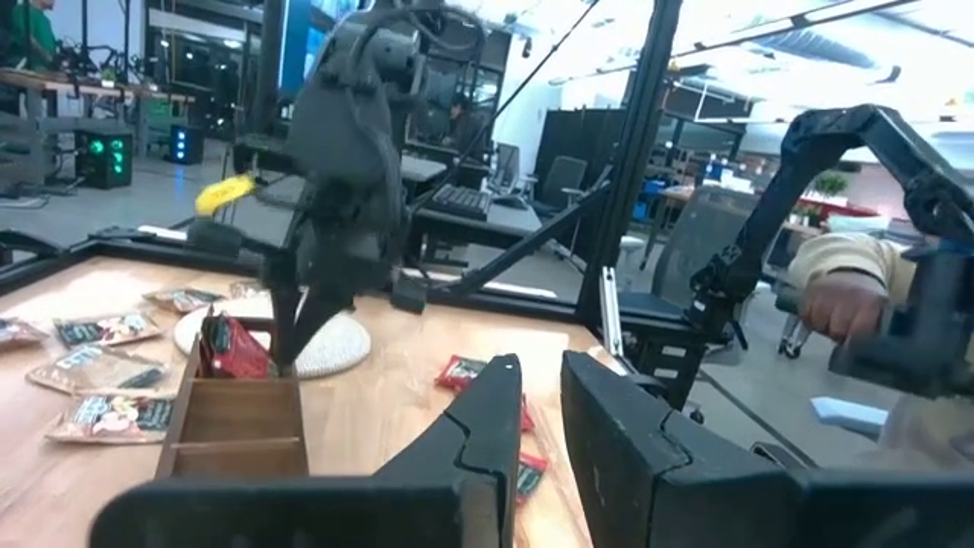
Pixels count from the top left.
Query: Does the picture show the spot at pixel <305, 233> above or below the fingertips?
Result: above
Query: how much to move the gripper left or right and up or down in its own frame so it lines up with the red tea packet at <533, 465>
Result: 25 millimeters right, 236 millimeters down
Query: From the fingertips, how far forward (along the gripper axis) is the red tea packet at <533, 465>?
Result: 243 millimeters
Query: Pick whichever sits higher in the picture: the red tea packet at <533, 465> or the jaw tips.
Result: the jaw tips
